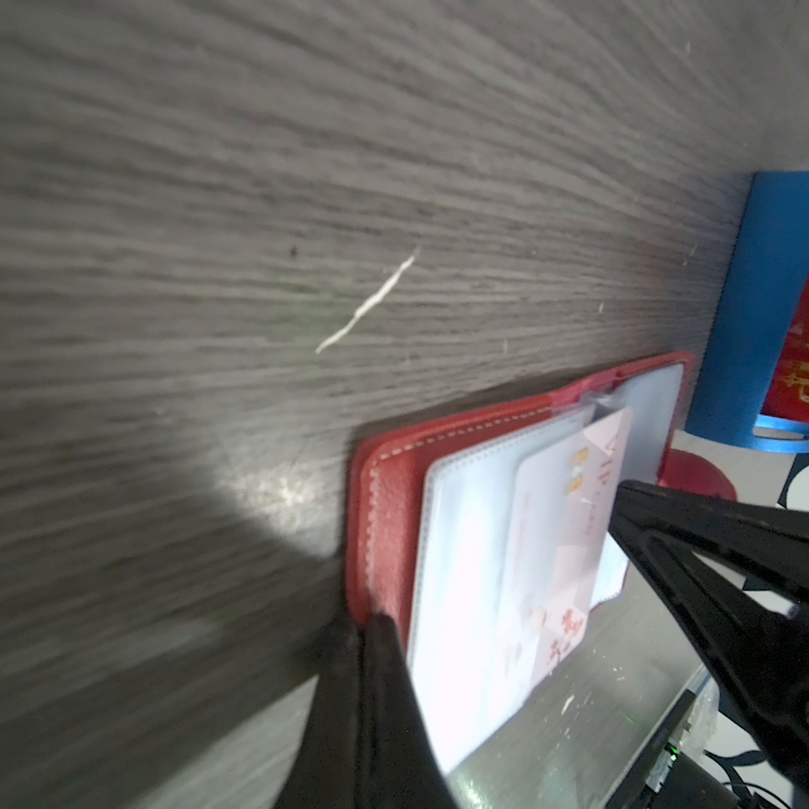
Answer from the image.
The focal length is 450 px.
(1) Suppose a robot must pull the white credit card near (556, 504), not push it, so it lines up with the image centre. Which side of the white credit card near (556, 504) should the gripper hold, right or left?
Solution: left
(2) Sliding the camera sideways to get the blue rack near (745, 315) out of the shot quickest, which way should it move, left or right?
Solution: left
(3) Suppose a sheet of paper hides the photo's right half. Would most of the blue rack near (745, 315) be hidden?
Solution: yes
